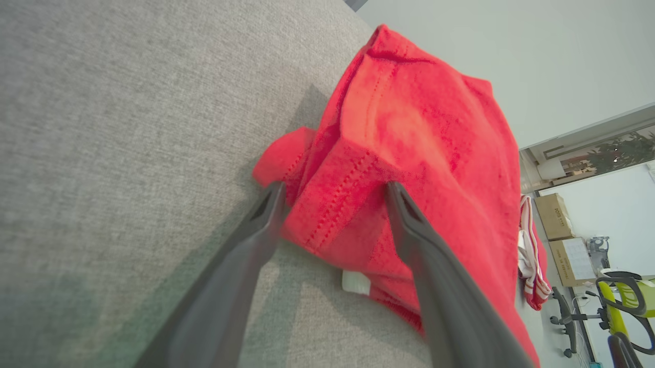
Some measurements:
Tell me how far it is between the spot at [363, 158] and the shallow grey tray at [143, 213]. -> Not in view.
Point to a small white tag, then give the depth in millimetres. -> [355, 281], 129 millimeters
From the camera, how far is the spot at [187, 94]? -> Approximately 106 millimeters.
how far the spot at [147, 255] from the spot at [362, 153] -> Approximately 87 millimeters.
